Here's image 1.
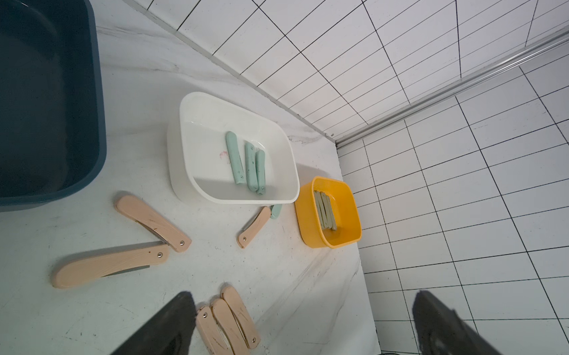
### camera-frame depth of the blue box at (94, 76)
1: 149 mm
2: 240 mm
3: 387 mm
2

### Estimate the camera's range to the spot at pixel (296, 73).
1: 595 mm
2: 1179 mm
1

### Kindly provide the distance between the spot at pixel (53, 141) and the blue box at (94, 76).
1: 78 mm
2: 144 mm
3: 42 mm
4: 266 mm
1

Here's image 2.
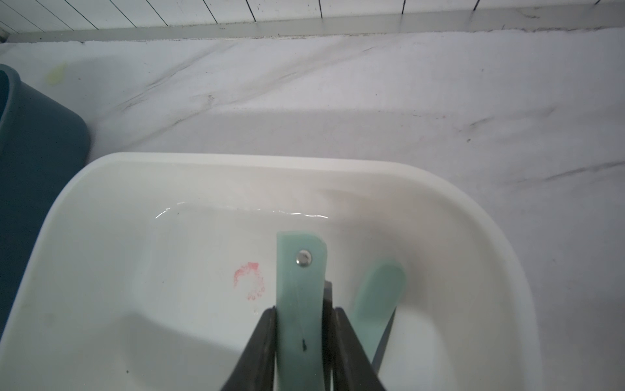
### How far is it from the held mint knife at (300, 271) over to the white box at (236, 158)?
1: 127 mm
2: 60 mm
2

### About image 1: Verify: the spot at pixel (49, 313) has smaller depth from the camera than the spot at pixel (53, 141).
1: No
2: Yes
2

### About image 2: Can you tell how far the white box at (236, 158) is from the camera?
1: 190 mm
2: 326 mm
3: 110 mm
3

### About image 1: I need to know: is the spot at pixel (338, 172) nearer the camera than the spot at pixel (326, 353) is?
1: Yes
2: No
2

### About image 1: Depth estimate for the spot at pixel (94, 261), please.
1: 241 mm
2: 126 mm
1

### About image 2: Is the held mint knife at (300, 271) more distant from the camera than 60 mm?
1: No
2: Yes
2

